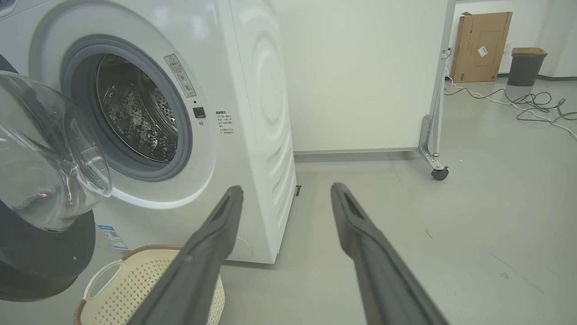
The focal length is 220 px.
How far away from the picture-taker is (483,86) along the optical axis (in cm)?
211.9

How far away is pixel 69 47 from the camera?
41.8cm

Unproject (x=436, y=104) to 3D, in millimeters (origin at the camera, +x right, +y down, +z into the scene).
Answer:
(642, -249, 956)

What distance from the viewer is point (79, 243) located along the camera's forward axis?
40.1 centimetres

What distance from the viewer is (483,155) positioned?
1.043 m

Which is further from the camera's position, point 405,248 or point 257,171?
point 405,248

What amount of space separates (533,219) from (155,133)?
1.183m

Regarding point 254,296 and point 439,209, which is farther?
point 439,209

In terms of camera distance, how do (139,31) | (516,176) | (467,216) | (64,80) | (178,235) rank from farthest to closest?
(516,176) > (467,216) > (178,235) > (64,80) > (139,31)

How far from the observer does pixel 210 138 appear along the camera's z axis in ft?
1.531

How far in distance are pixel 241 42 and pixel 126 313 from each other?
0.681m

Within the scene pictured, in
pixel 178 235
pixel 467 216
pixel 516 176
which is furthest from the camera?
pixel 516 176

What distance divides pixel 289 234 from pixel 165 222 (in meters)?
0.376

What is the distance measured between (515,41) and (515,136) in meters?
2.076

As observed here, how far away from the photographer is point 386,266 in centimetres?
7.1

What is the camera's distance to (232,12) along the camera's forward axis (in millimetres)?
366

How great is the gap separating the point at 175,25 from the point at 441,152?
1.235 m

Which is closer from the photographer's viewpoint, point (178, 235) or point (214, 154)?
point (214, 154)

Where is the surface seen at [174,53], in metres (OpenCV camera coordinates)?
(-0.205, -0.197, 0.397)

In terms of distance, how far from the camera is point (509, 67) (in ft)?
7.768

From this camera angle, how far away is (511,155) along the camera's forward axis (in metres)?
1.011

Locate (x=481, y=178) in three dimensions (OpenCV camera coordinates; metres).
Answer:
(0.788, 0.066, 0.891)

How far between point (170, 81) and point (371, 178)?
2.805 feet
